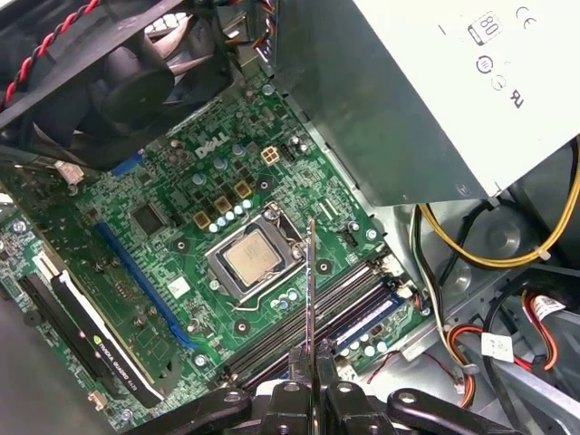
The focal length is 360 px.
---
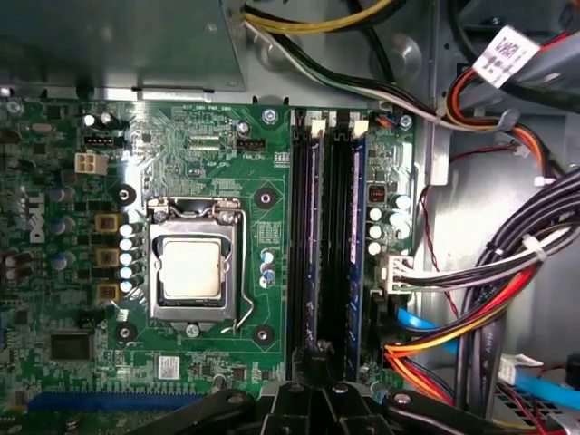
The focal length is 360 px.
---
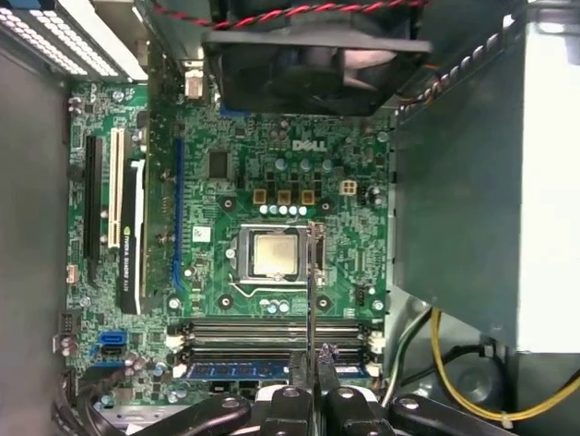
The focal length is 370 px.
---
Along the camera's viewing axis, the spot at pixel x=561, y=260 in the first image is 11 in out.
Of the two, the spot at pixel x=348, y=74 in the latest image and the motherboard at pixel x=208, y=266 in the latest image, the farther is the motherboard at pixel x=208, y=266 in the latest image.
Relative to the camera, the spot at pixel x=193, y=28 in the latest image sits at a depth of 8 in.
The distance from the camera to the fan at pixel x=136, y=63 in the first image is 6 in.
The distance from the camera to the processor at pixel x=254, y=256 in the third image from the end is 10 in.
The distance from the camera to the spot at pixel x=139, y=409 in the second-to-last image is 7 in.
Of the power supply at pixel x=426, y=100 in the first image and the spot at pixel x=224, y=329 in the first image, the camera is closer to the power supply at pixel x=426, y=100 in the first image.
